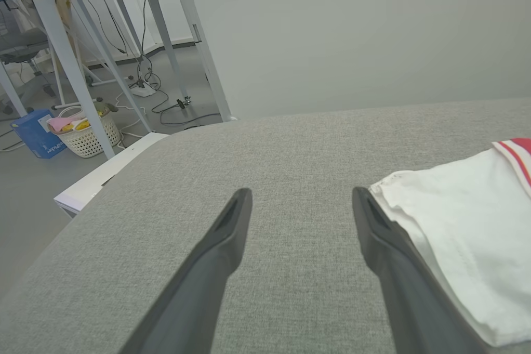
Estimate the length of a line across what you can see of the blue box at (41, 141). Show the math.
Physical size: about 21.4 cm
Endpoints: (28, 113), (50, 158)
Apparent size = sqrt((50 - 28)^2 + (158 - 113)^2) = 50 px
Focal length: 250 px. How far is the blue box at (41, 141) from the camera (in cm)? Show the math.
Depth = focal length * physical size / apparent size = 250 * 21.4 / 50 = 107.0 cm
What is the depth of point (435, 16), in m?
0.427
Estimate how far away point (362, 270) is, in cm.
15.4
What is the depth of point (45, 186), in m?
0.990
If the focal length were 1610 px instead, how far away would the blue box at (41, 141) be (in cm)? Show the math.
Depth = focal length * physical size / apparent size = 1610 * 21.4 / 50 = 689.1 cm
